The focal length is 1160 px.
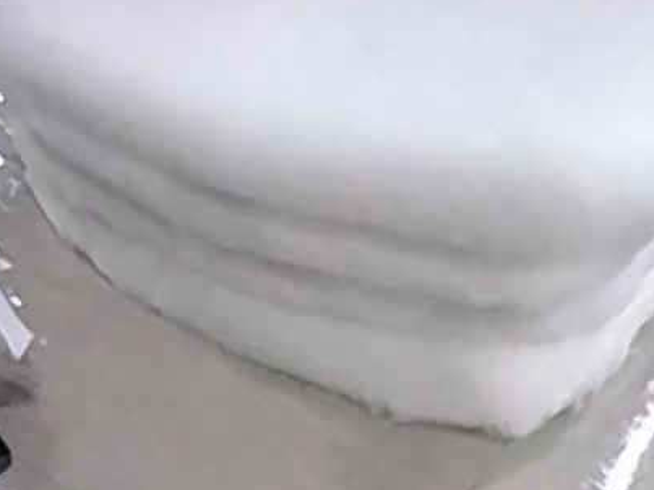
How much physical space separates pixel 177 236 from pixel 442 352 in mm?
211

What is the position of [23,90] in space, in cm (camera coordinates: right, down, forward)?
(-20.3, -10.4, 77.3)

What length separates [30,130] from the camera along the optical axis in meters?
0.825

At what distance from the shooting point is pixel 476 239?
2.009 ft

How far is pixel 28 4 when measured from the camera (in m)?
0.757

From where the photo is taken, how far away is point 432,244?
62.6cm

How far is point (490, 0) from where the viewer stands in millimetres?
700

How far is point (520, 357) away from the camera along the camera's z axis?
0.705 metres

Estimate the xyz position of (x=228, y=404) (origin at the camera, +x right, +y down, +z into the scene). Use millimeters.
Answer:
(-65, 106, 758)

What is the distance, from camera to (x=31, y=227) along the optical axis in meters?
0.962

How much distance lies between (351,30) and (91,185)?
0.736 feet

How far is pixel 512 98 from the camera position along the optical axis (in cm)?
67.8

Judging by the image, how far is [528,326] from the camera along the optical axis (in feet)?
2.257

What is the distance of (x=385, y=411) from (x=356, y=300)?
0.081 meters

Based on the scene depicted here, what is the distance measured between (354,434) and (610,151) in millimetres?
253

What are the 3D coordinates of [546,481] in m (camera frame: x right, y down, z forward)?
(0.138, 0.150, 0.740)
